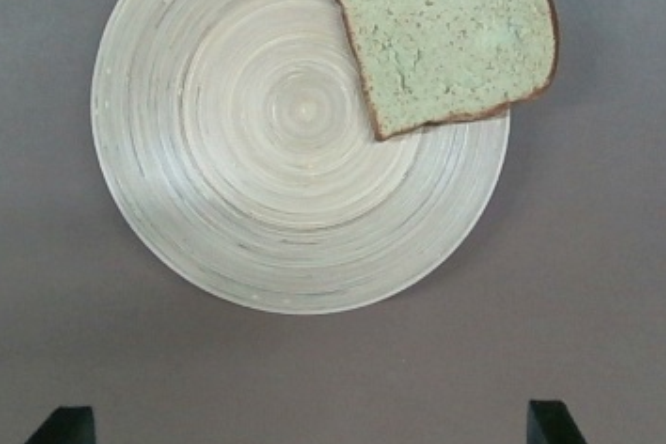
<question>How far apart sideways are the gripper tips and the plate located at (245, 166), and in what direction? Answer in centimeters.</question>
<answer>Should be 7.9 cm to the left.</answer>
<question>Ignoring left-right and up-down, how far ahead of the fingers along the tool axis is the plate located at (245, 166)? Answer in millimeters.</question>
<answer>About 394 mm, forward only.</answer>
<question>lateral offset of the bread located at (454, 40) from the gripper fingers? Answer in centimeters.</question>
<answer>Probably 7.3 cm to the right.</answer>
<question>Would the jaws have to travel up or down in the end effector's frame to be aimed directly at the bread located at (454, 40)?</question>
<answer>You'd move up.</answer>
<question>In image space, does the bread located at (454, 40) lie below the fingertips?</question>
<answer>No.</answer>
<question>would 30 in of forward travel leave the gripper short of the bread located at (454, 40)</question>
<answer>No.</answer>
